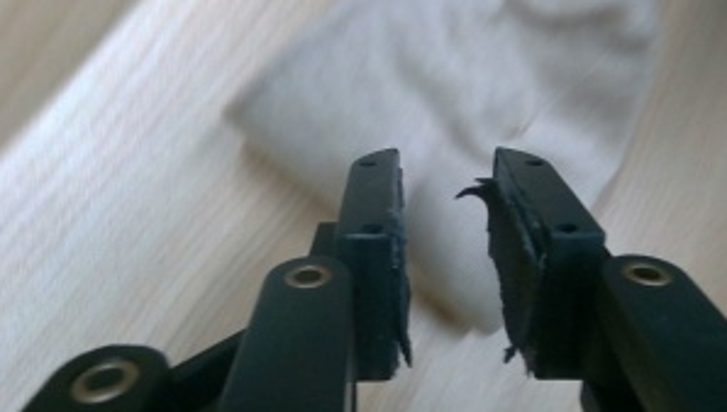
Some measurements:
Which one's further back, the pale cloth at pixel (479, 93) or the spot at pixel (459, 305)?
The pale cloth at pixel (479, 93)
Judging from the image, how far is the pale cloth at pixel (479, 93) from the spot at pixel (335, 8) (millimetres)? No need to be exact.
~50 mm
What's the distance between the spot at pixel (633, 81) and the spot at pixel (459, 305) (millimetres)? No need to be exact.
~102 mm
